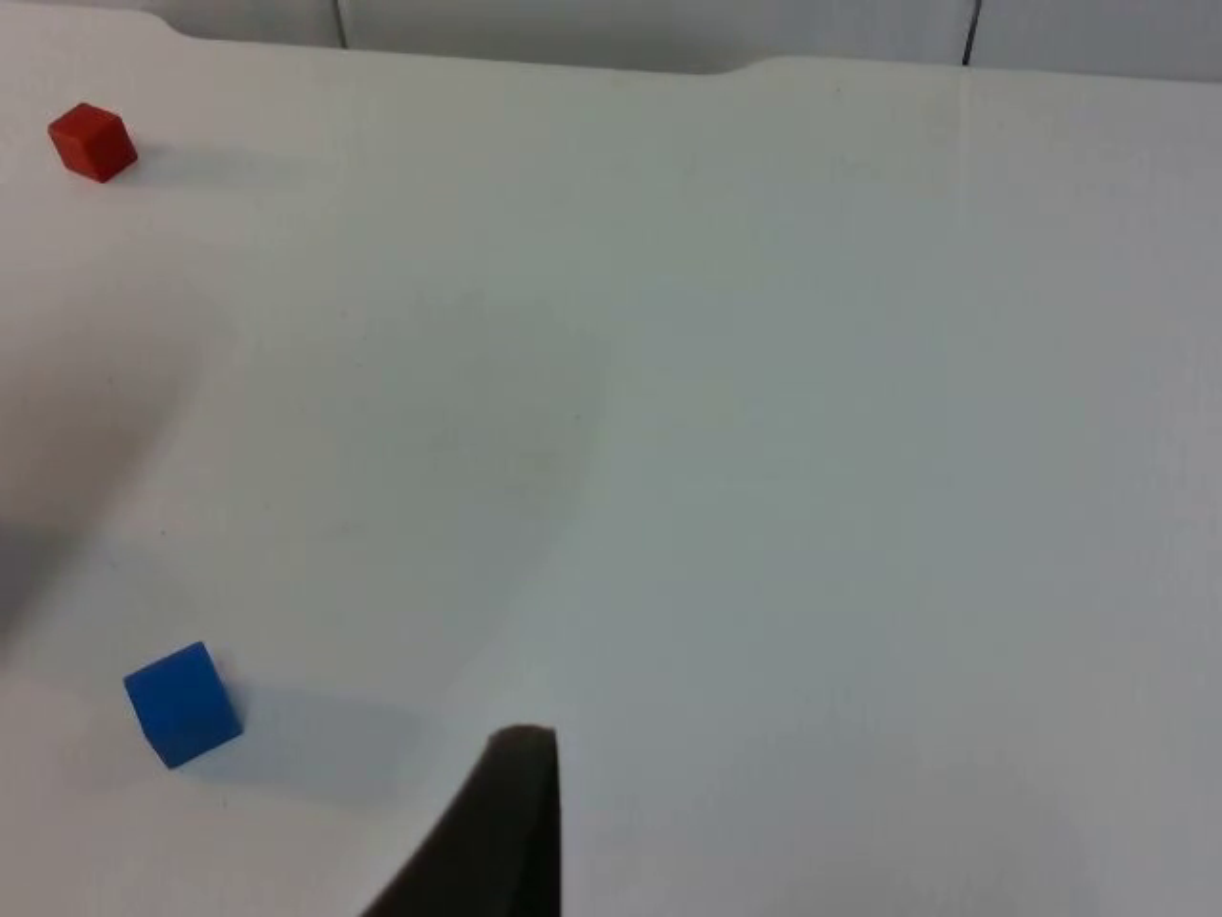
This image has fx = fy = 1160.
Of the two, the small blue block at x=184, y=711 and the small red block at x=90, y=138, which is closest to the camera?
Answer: It looks like the small blue block is nearer.
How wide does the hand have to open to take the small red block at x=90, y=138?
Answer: Approximately 4.0 centimeters.
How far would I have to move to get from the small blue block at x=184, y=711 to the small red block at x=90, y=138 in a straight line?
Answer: It's about 38.4 centimeters.
